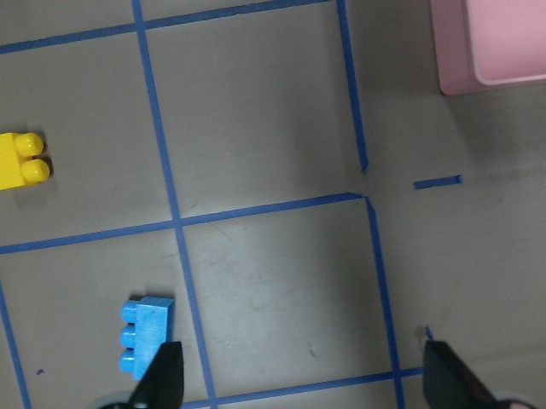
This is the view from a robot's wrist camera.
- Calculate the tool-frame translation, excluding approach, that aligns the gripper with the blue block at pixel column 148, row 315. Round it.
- 6 inches left; 4 inches down
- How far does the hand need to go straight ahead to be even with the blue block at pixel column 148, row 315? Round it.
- 12 inches
